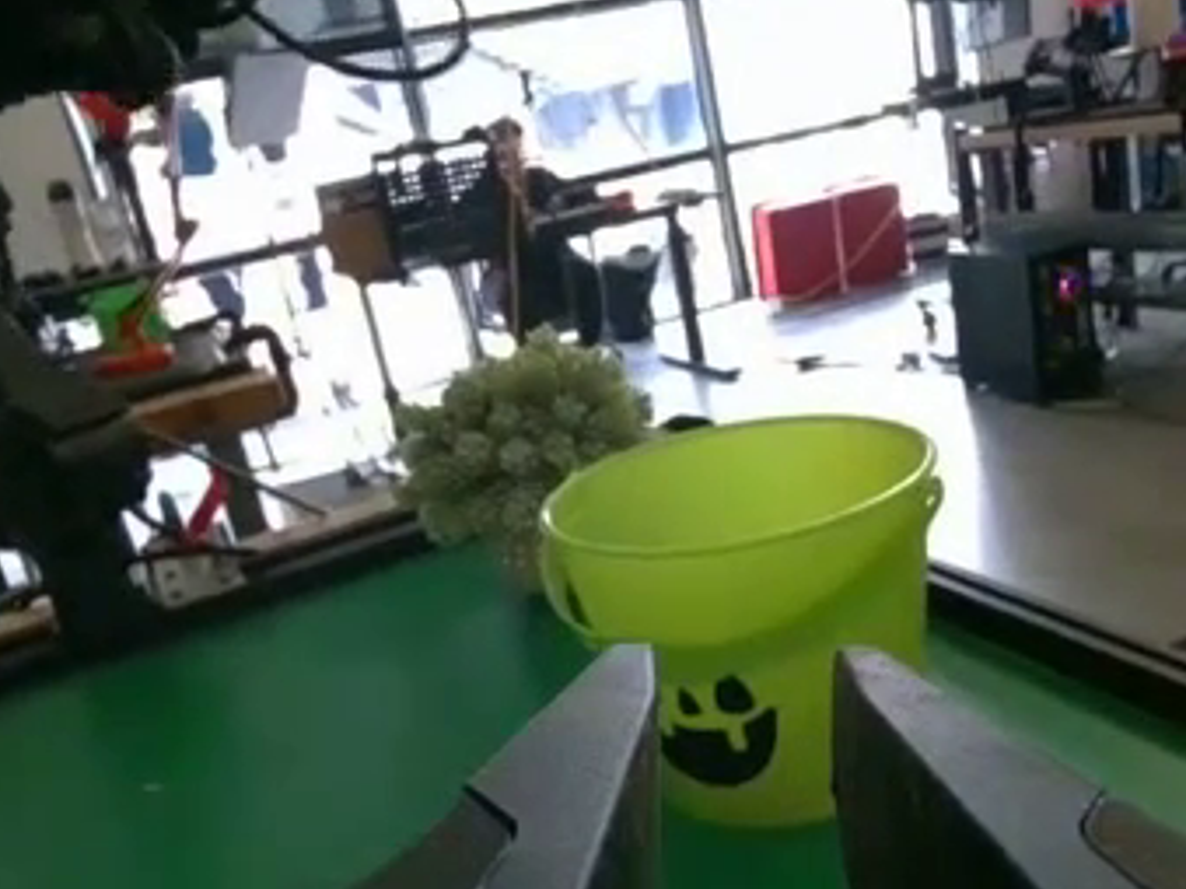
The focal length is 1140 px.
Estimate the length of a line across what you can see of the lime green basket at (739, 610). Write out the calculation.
True size ≈ 15.1 cm
Opposite edges: (741, 421), (741, 827)
Apparent size = 827 - 421 = 406 px
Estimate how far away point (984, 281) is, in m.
3.06
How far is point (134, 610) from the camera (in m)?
0.71
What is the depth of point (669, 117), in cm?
363.9
